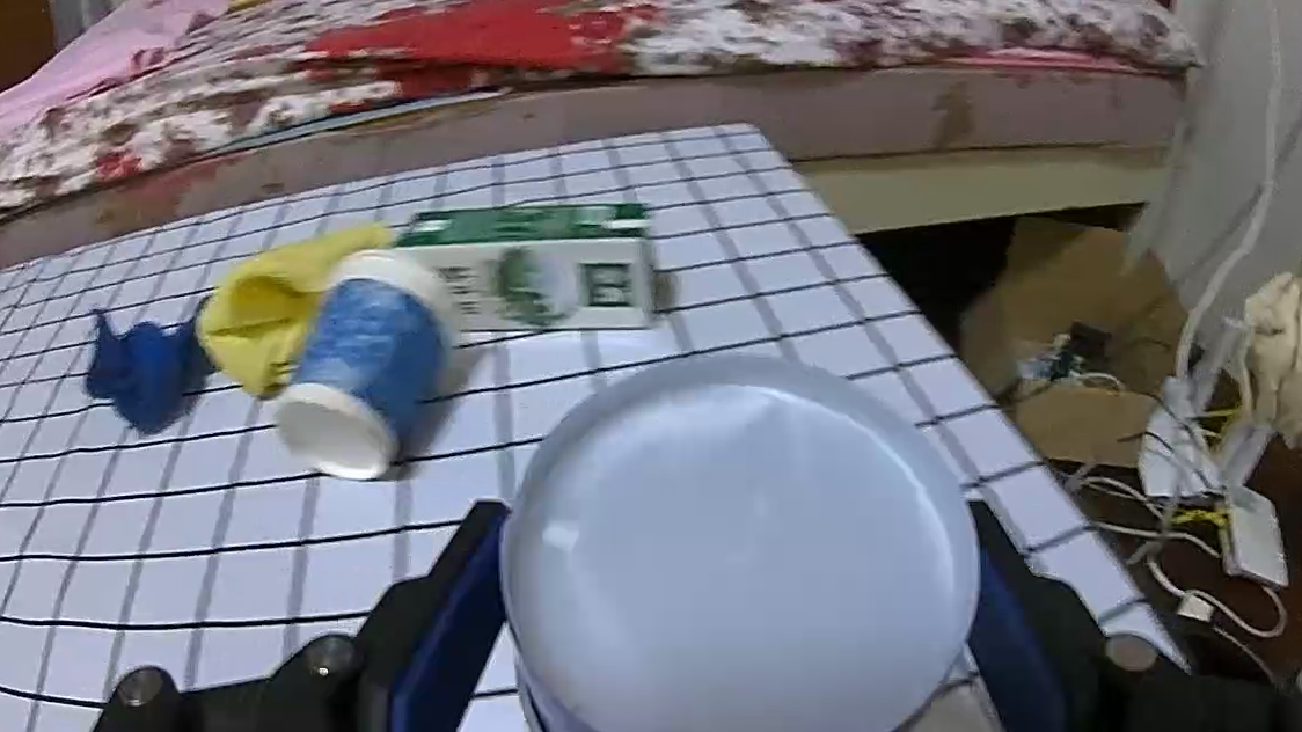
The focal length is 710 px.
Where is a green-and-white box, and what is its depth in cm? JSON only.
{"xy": [529, 263], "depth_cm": 33.7}
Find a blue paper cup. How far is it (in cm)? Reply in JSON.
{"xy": [375, 346], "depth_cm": 26.8}
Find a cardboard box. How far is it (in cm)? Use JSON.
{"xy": [1065, 273], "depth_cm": 99.6}
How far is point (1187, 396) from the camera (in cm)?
91.5
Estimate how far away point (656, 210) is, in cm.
46.8
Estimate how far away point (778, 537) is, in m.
0.097
